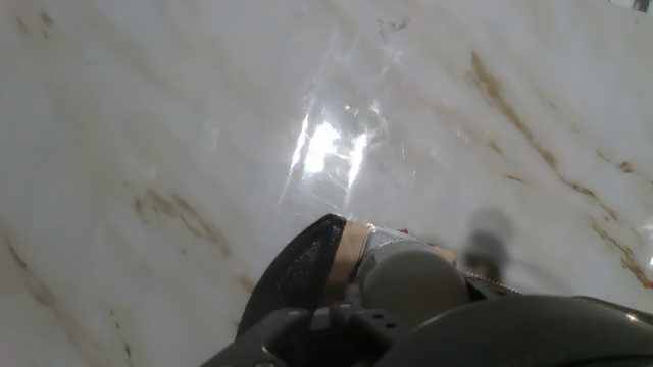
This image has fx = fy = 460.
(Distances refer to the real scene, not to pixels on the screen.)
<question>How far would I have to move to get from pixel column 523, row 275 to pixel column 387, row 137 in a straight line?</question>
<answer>13.1 cm</answer>
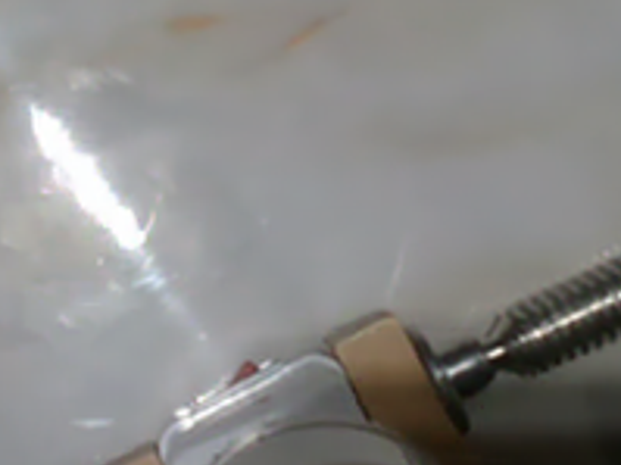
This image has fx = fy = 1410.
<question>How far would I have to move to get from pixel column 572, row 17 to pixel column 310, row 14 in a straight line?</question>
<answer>5.7 cm</answer>
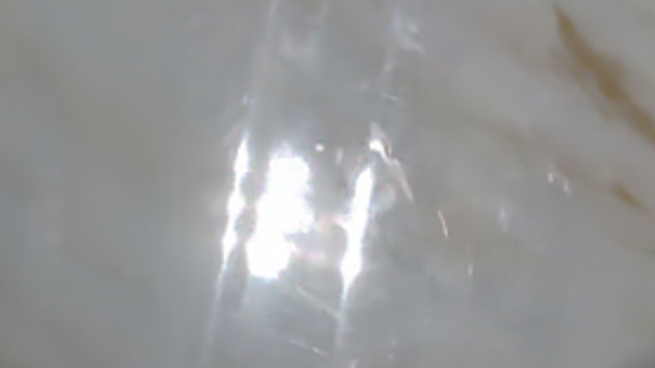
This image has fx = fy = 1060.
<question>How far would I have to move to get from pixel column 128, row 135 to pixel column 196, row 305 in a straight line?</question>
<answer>6.1 cm</answer>
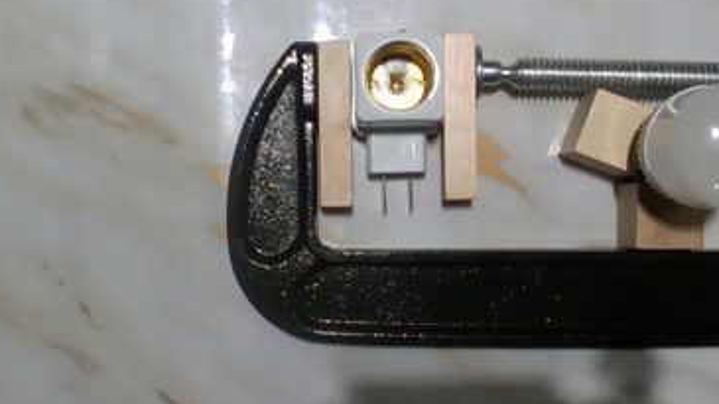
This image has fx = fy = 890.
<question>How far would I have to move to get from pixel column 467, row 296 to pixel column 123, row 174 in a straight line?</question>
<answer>17.3 cm</answer>
